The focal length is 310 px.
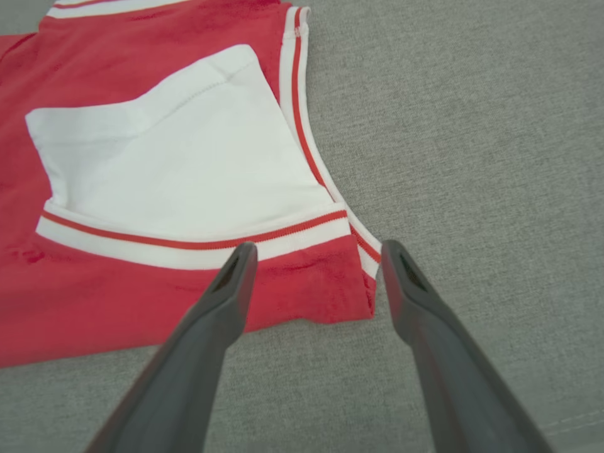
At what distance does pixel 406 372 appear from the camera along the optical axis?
0.136 metres

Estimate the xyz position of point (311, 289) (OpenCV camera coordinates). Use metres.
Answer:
(0.005, 0.028, 0.141)

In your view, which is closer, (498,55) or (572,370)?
(572,370)

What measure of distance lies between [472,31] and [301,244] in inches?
6.35

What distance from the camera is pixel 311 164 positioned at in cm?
15.8

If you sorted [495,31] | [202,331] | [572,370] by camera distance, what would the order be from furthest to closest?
[495,31]
[572,370]
[202,331]

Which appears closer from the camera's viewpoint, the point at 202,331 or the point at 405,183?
the point at 202,331

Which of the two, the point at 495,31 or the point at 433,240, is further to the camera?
the point at 495,31

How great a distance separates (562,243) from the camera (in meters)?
0.139

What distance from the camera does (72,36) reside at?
0.209 m

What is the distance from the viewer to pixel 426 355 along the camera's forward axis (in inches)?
2.82

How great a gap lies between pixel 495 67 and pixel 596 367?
6.12 inches

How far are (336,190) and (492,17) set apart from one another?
14.6cm

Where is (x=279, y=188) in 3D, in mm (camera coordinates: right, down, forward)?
(-11, -19, 153)

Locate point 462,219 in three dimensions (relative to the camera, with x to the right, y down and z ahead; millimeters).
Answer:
(77, -3, 147)

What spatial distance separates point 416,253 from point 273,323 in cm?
7.4

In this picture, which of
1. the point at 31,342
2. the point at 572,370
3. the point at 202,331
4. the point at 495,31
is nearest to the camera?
the point at 202,331

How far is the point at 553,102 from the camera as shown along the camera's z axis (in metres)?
0.157

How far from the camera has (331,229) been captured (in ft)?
0.453

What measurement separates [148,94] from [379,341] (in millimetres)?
184

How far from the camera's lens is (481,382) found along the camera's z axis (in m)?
0.060

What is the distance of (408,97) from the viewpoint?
0.548 feet
